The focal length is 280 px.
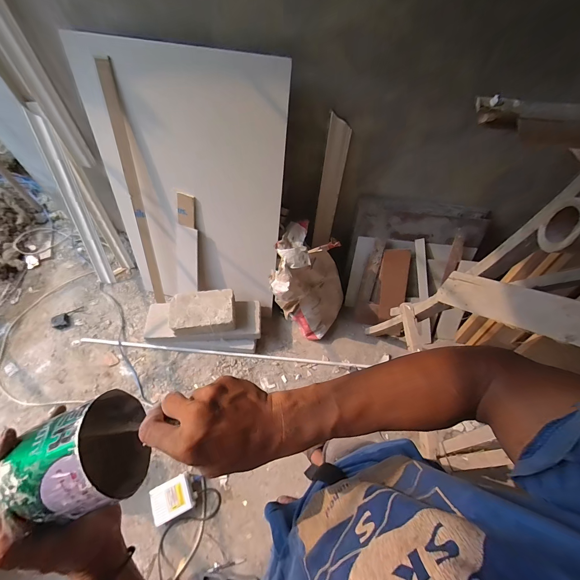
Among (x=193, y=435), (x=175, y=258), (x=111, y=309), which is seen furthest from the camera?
(x=111, y=309)

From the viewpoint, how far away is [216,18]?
898 mm

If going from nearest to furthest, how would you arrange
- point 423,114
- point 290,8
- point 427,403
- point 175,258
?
point 427,403, point 290,8, point 423,114, point 175,258

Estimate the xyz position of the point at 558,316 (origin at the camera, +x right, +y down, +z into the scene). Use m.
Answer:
(0.538, 0.053, 0.557)

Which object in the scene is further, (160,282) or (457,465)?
(160,282)

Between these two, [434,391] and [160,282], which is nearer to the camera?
[434,391]

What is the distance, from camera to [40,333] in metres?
1.634

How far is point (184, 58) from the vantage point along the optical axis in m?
1.006

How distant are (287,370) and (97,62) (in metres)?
1.541

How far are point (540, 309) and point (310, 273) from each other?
0.937m

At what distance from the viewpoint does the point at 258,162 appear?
117.6 centimetres

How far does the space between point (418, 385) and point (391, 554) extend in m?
0.146

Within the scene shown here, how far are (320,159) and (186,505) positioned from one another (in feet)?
5.260

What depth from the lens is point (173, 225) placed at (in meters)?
1.409

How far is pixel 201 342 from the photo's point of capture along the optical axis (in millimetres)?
1548

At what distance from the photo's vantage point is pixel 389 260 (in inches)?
61.12

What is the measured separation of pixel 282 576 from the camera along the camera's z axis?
37.4cm

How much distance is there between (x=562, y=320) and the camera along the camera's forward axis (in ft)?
1.800

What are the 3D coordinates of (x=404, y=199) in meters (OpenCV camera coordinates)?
(0.574, -0.456, 1.400)

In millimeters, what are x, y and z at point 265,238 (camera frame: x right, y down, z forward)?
(-122, -255, 1380)

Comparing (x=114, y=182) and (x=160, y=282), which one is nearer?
(x=114, y=182)

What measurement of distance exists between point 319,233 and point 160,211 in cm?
83.3

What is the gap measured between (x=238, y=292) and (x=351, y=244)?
701 mm
